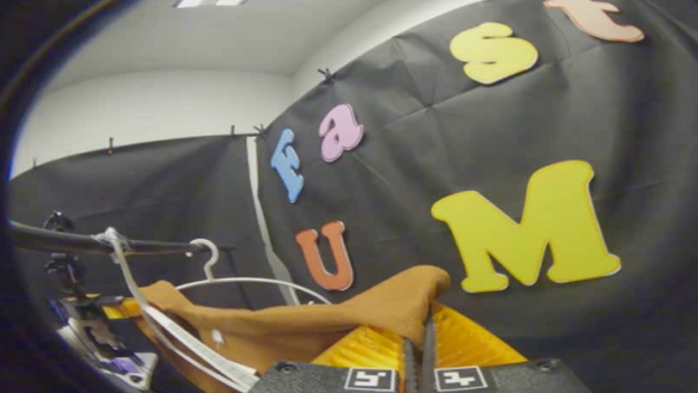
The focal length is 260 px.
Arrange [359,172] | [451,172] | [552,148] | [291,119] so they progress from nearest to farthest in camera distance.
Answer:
[552,148] → [451,172] → [359,172] → [291,119]

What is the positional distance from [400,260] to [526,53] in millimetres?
670

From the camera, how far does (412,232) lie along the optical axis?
633 millimetres

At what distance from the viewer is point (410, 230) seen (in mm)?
634

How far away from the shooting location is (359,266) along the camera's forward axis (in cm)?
79.7

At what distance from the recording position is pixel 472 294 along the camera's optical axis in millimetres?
517

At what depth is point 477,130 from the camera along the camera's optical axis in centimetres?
46.2

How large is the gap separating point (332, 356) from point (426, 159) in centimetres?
54.2

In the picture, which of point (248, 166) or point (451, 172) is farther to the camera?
point (248, 166)

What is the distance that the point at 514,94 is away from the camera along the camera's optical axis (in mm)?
387

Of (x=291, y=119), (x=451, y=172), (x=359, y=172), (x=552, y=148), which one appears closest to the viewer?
(x=552, y=148)

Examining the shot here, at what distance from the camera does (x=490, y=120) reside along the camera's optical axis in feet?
1.433

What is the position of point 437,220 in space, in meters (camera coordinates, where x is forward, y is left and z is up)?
(0.574, -0.204, -0.062)

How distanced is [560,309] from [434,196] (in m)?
0.410

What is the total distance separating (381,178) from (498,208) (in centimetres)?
31.8

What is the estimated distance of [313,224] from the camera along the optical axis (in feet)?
3.062

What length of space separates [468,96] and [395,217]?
0.384 m

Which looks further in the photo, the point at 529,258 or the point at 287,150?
the point at 287,150

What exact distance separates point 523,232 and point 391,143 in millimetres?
396

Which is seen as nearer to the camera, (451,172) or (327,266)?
(451,172)

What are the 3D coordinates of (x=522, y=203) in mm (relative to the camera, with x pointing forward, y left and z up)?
(408, -318, -7)

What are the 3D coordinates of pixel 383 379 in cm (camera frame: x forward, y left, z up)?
(6.0, -0.6, -6.3)

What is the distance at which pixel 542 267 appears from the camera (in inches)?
15.11
